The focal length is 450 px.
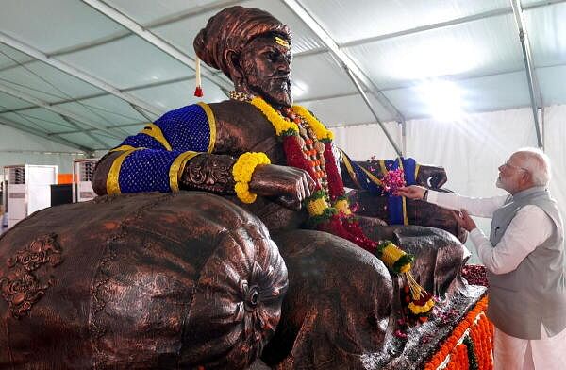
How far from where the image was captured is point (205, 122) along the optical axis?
1.54 m

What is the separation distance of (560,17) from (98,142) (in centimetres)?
1206

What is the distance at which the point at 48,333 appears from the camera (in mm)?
821

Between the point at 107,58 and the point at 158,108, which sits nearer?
the point at 107,58

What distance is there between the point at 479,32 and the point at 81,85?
25.2ft

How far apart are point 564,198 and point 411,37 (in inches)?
130

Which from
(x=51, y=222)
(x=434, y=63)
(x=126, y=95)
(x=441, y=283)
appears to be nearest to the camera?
(x=51, y=222)

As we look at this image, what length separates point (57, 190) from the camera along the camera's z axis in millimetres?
7160

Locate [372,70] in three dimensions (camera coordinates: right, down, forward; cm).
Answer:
(130, -168, 652)

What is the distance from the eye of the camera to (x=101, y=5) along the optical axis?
20.4 ft

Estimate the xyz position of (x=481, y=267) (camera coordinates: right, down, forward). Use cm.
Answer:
(151, 63, 338)

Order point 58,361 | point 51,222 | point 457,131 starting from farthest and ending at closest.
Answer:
point 457,131, point 51,222, point 58,361

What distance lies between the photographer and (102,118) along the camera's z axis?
36.4ft

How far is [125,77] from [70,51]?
3.37 ft

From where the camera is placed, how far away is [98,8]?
244 inches

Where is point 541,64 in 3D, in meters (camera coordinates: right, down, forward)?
(3.32, -1.55, 5.73)

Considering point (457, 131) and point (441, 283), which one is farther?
point (457, 131)

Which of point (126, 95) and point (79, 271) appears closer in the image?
point (79, 271)

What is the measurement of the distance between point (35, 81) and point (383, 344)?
34.6ft

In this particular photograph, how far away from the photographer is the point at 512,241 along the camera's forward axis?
2252 mm

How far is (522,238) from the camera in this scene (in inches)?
88.0

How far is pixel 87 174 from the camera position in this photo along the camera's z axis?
6629 mm

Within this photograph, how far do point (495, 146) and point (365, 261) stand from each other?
6.54 m
